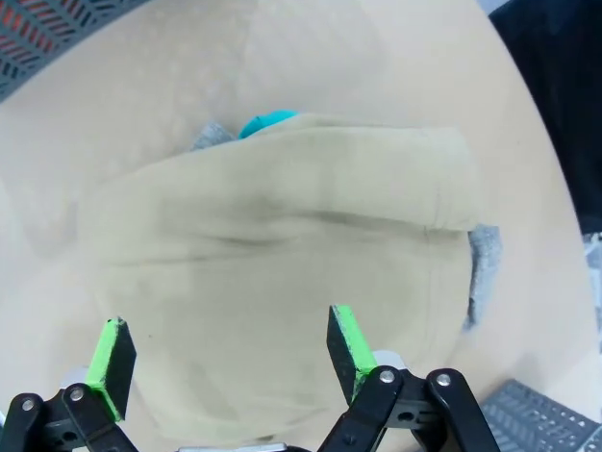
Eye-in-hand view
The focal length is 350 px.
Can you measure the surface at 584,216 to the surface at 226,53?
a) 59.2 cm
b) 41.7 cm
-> b) 41.7 cm
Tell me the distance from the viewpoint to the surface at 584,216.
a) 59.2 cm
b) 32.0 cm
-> b) 32.0 cm
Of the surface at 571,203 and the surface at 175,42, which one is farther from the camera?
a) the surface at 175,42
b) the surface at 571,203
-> b) the surface at 571,203
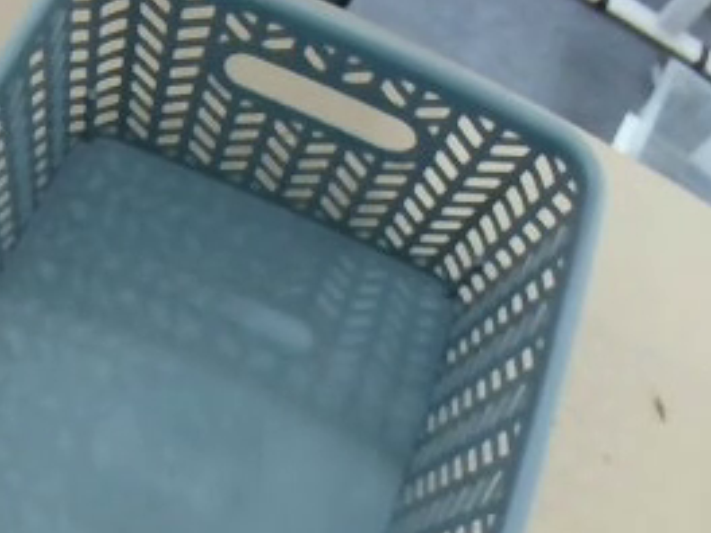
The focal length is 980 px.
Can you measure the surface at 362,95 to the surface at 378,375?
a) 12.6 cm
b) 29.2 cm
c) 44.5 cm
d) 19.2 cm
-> a) 12.6 cm
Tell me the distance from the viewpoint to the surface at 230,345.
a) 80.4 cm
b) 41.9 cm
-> b) 41.9 cm
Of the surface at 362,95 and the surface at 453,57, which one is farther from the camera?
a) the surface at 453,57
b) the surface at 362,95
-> a) the surface at 453,57
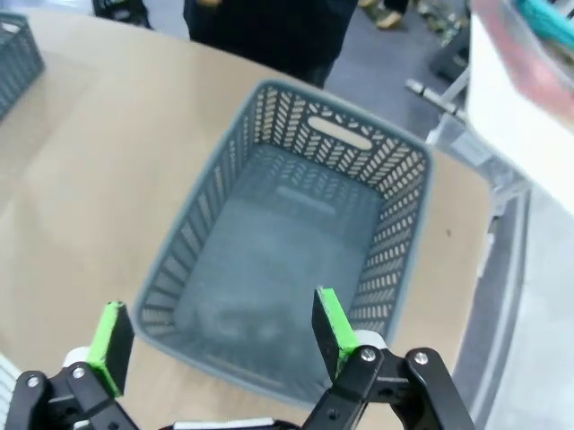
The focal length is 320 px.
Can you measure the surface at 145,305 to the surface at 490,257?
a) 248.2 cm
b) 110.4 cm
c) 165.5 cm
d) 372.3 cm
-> c) 165.5 cm
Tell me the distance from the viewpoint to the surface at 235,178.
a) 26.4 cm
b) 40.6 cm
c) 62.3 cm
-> b) 40.6 cm
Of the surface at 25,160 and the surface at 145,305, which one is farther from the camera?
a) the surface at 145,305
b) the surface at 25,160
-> b) the surface at 25,160
